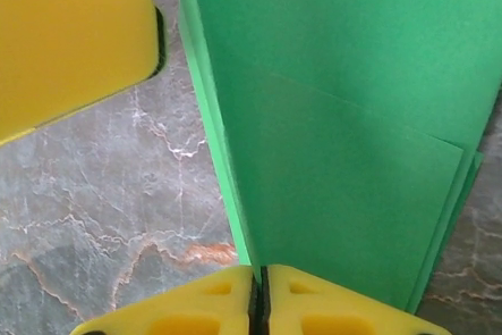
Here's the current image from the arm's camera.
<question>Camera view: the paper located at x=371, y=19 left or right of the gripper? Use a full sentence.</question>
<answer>Compared with the jaws, the paper located at x=371, y=19 is off to the right.</answer>
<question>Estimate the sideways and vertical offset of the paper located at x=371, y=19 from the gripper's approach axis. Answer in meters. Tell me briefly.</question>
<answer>Shift 0.021 meters to the right and 0.052 meters up.</answer>
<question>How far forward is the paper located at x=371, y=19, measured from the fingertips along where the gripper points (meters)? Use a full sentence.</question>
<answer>Measured along the approach axis, the fingertips are short of the paper located at x=371, y=19 by 0.018 meters.</answer>
